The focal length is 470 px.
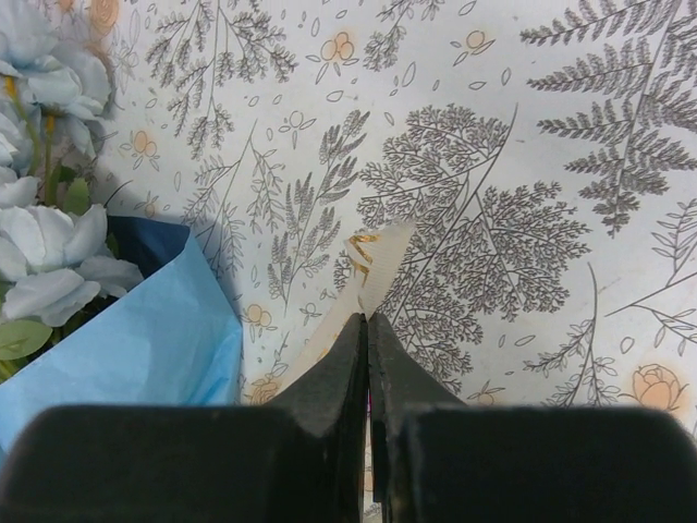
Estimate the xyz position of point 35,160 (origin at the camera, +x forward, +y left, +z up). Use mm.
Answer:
(273, 176, 57)

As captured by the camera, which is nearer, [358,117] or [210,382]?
[358,117]

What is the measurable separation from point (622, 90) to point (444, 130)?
0.231ft

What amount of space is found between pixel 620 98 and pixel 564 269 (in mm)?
69

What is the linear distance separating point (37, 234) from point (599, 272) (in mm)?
259

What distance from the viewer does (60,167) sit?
326 millimetres

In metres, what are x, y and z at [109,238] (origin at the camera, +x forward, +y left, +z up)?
(0.289, 0.143, 0.014)

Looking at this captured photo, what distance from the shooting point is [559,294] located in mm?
190

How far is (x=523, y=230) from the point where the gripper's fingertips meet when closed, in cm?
8.8

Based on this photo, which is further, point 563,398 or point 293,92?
point 293,92

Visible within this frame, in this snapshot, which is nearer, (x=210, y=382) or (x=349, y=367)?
(x=349, y=367)

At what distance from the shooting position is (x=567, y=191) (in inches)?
7.31

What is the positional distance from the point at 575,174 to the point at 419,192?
0.066 metres

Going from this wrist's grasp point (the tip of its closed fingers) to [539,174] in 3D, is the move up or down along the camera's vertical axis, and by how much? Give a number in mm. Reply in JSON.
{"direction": "up", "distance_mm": 56}

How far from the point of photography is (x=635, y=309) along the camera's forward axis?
0.177 metres

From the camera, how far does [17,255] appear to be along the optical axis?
236 mm

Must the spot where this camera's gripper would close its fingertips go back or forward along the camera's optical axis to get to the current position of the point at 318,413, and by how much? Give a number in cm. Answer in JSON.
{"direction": "back", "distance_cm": 7.6}

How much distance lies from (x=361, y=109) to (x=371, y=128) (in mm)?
11

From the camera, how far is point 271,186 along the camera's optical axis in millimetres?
251

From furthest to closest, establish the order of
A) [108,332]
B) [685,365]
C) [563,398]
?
[108,332], [563,398], [685,365]

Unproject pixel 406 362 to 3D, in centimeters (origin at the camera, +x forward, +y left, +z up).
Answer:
(10.0, -1.3, -2.1)

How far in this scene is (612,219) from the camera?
17.9 cm

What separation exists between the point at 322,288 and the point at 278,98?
100 mm

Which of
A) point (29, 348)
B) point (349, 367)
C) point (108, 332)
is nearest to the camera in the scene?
point (349, 367)

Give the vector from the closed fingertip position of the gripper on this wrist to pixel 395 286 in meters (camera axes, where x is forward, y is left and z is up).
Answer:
(0.074, -0.016, 0.008)

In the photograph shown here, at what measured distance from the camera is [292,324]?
25.1cm

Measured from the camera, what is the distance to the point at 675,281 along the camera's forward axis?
0.171 meters
